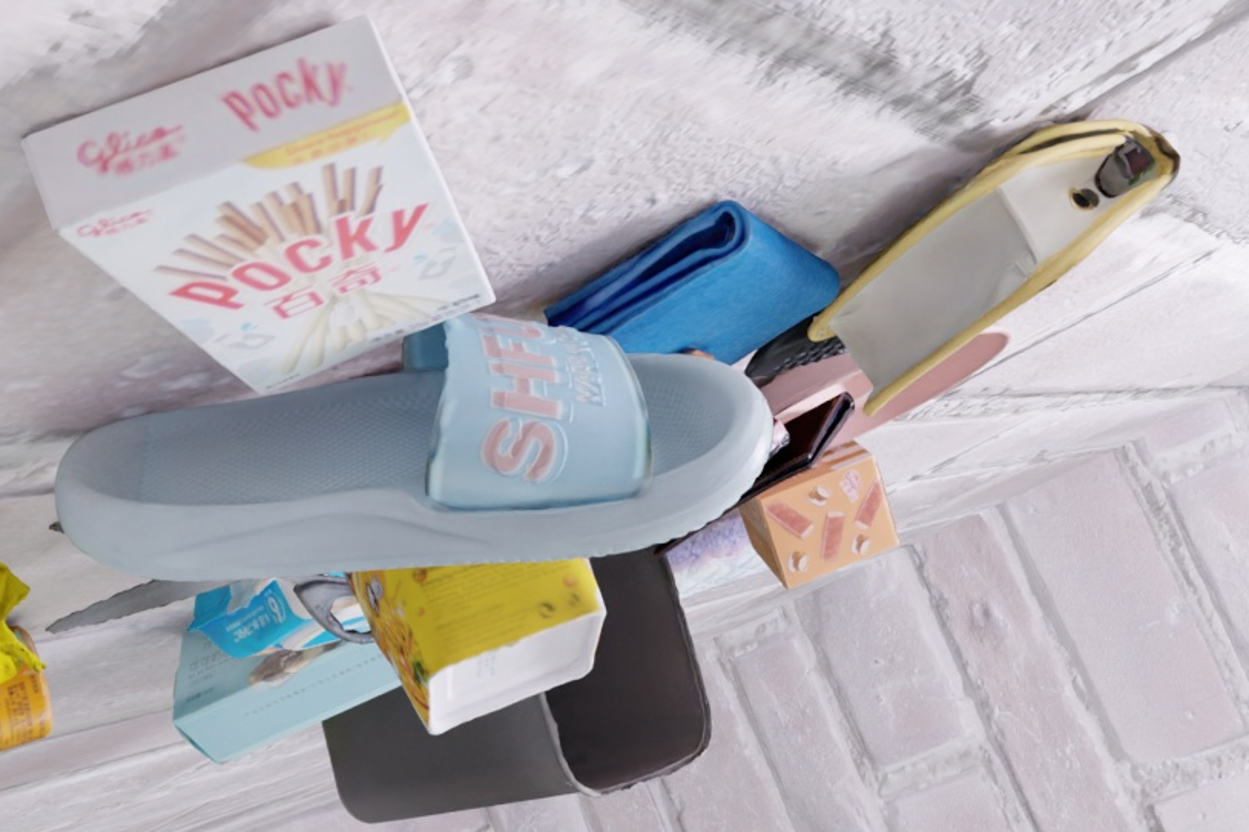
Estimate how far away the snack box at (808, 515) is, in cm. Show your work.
Opposite edges: (750, 543), (884, 488)
Real size ≈ 10.9 cm
Apparent size = √((884 - 750)² + (543 - 488)²) = 145 px
Focal length ≈ 1410 px
Depth = focal length × real size / apparent size = 1410 × 10.9 / 145 = 106.0 cm
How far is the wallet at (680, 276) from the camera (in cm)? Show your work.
Opposite edges: (547, 320), (839, 277)
Real size ≈ 12.6 cm
Apparent size = √((839 - 547)² + (320 - 277)²) = 295 px
Depth = focal length × real size / apparent size = 1410 × 12.6 / 295 = 60.2 cm
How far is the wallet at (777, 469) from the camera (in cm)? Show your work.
Opposite edges: (657, 552), (852, 396)
Real size ≈ 14.8 cm
Apparent size = √((852 - 657)² + (552 - 396)²) = 250 px
Depth = focal length × real size / apparent size = 1410 × 14.8 / 250 = 83.5 cm
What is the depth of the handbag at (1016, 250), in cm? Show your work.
Opposite edges: (846, 353), (1148, 127)
Real size ≈ 18.1 cm
Apparent size = √((1148 - 846)² + (353 - 127)²) = 377 px
Depth = focal length × real size / apparent size = 1410 × 18.1 / 377 = 67.7 cm
